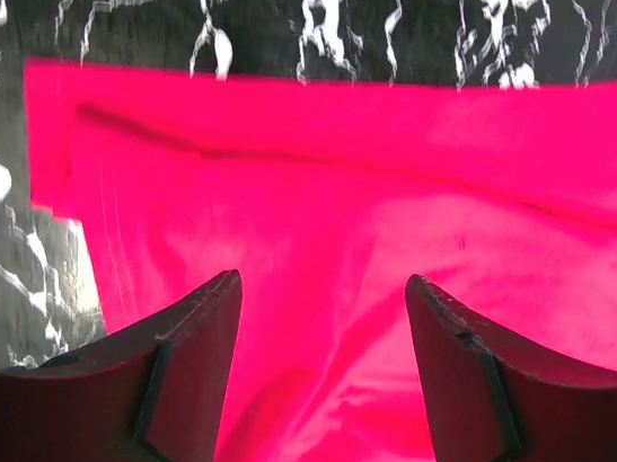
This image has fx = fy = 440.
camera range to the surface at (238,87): 23.0 centimeters
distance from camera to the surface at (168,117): 22.6 centimeters
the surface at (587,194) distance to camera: 30.4 centimeters
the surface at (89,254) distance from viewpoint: 23.0 centimeters
